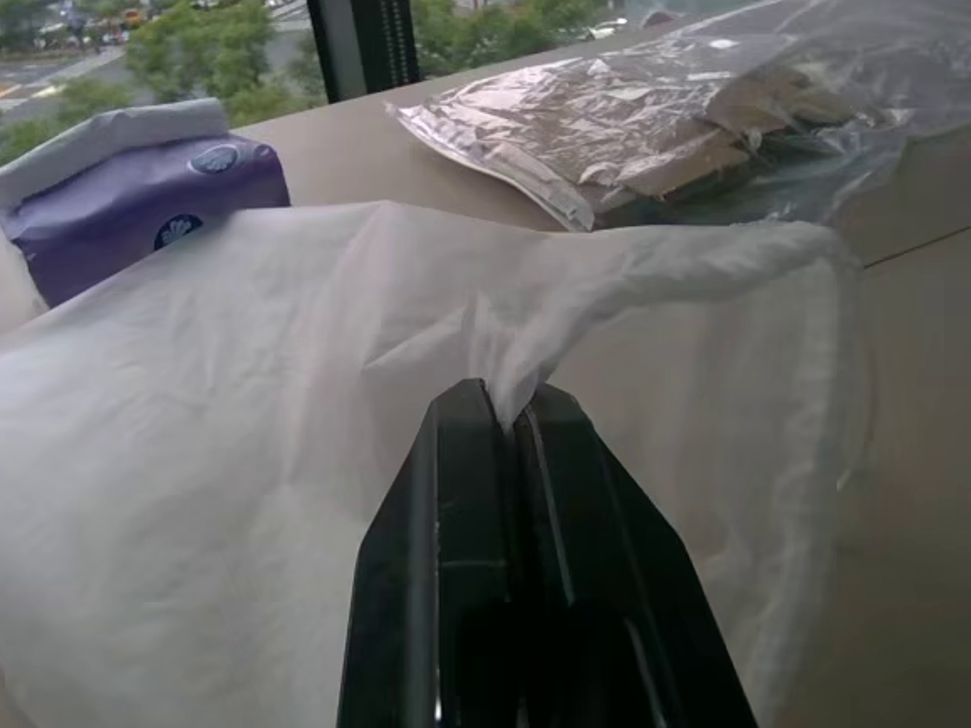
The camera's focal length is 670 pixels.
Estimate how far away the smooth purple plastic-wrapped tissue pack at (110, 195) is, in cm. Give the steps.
Physical span: about 11.7 cm
Endpoints: (8, 240), (245, 137)
Span in the image = sqrt((245 - 8)^2 + (240 - 137)^2) = 258 px
Distance = focal length * physical span / span in the image = 670 * 11.7 / 258 = 30.4 cm
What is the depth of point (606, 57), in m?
0.438
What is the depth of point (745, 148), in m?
0.321
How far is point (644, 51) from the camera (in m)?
0.441
